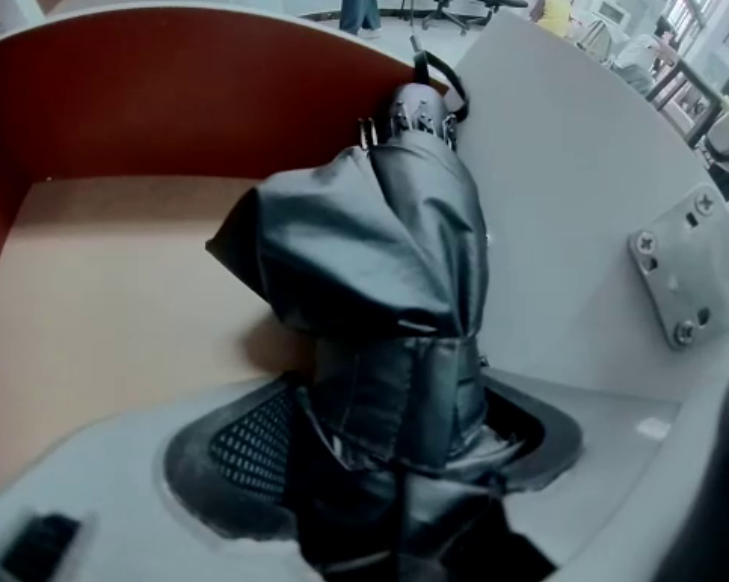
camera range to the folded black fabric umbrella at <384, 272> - 8 cm
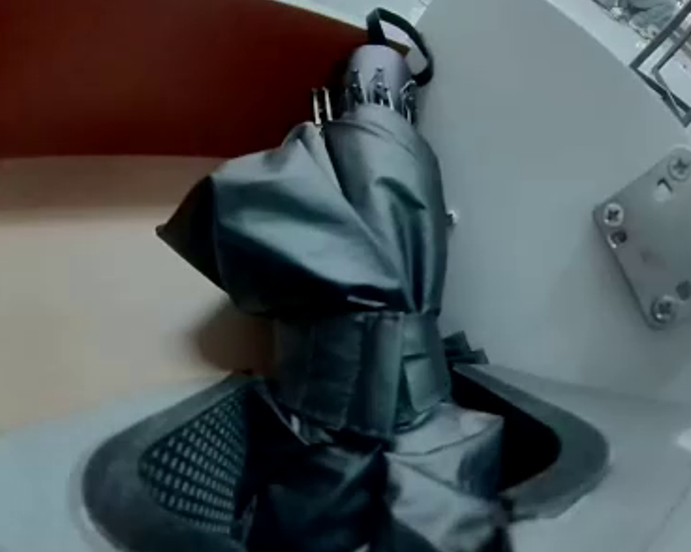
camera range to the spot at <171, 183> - 13 cm
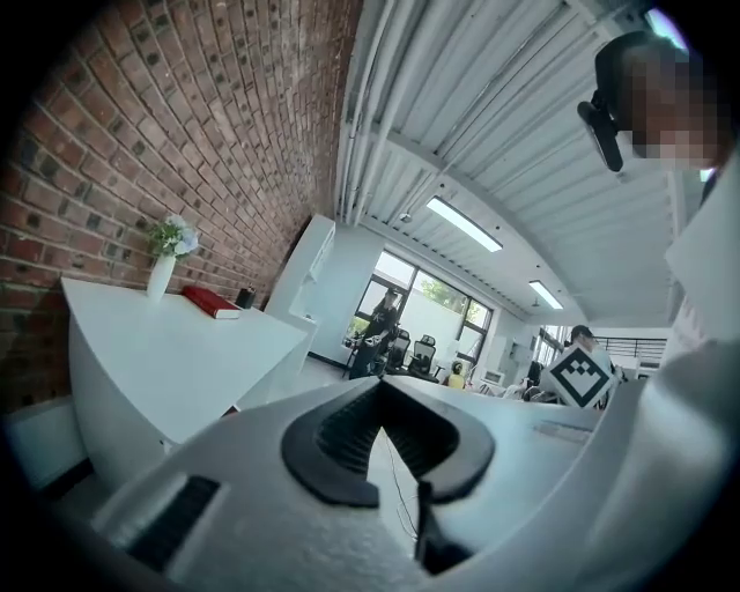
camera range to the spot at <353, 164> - 177 cm
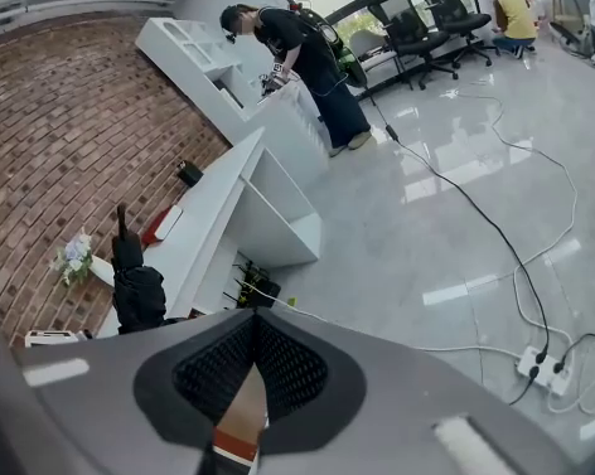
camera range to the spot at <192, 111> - 122 cm
